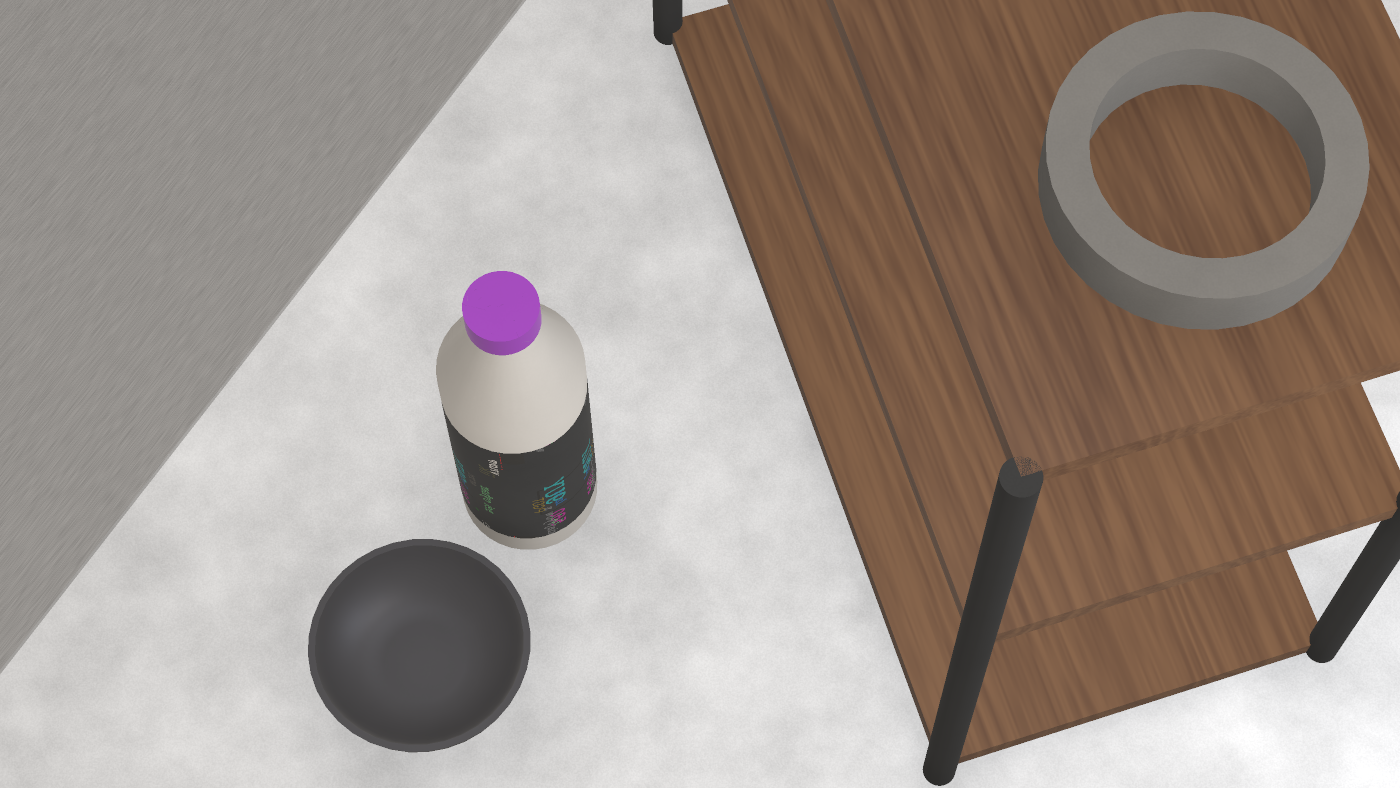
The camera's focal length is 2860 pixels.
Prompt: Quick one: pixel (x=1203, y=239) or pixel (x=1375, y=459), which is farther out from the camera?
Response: pixel (x=1375, y=459)

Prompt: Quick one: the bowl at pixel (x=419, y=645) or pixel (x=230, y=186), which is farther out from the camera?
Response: pixel (x=230, y=186)

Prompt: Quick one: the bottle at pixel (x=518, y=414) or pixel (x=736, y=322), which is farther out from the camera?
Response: pixel (x=736, y=322)

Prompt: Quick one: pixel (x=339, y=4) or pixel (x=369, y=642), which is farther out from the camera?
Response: pixel (x=339, y=4)

